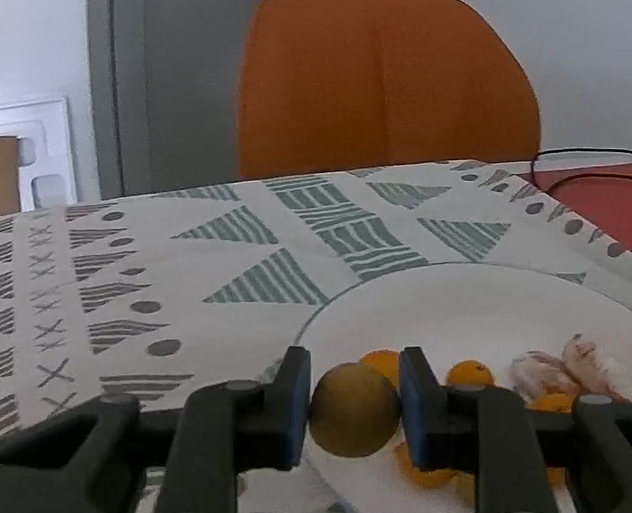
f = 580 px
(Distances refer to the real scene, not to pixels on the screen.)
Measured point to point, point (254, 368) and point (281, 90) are 48.5 centimetres apart.
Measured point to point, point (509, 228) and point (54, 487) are 44.1 centimetres apart.
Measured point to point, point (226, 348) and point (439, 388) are 21.9 centimetres apart.
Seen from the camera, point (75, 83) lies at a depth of 148.9 centimetres.
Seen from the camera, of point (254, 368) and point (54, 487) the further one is point (254, 368).
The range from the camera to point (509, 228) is 45.8 centimetres.
